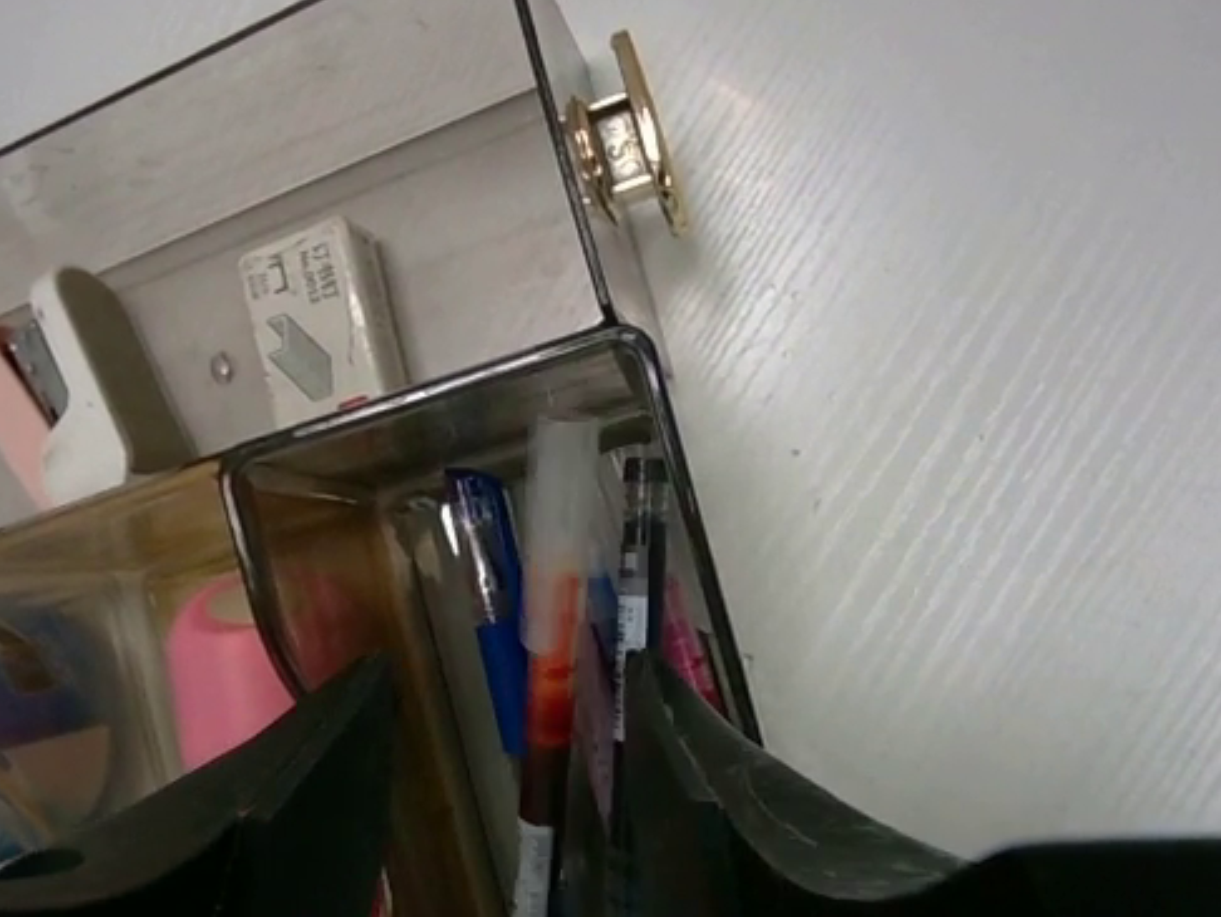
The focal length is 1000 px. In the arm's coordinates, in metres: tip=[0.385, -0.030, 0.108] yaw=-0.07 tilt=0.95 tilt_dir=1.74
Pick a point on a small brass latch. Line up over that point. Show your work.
Small brass latch: pixel (614, 151)
Where the gripper would land: (634, 642)
Gap right in the picture ≈ 0.006 m (measured parallel to the ground, though from here the point appears left of the landing spot)
Gap up in the picture ≈ 0.099 m
Picture right, in the arm's axes = (cos(yaw), sin(yaw)) = (cos(-0.07), sin(-0.07)) = (0.998, -0.070)
Picture up, in the arm's axes = (-sin(yaw), cos(yaw)) = (0.070, 0.998)
Move = gap right × picture right + gap up × picture up = 0.006 × (0.998, -0.070) + 0.099 × (0.070, 0.998) = (0.013, 0.098) m
Target = tip + move = (0.385, -0.030) + (0.013, 0.098) = (0.398, 0.068) m
Distance to move = √(0.013² + 0.098²) = 0.099 m
Lined up before moving (within 0.02 m)? 0.099 ≥ 0.02, so no
